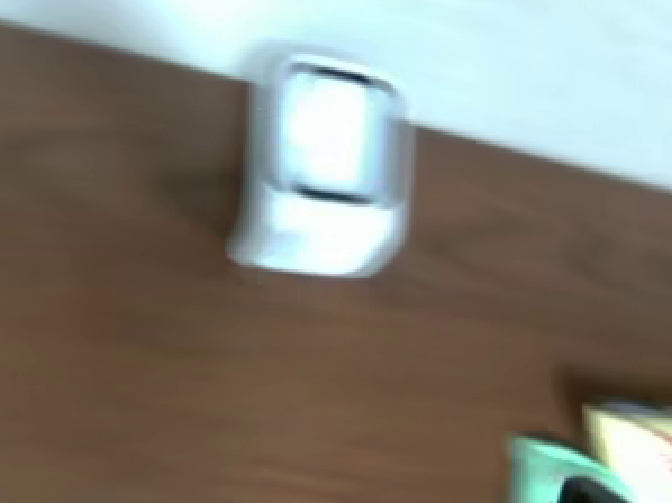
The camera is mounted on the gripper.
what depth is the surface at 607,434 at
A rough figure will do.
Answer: 49 cm
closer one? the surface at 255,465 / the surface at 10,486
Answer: The surface at 10,486
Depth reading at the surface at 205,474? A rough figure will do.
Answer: 42 cm
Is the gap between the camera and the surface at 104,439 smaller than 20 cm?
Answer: No
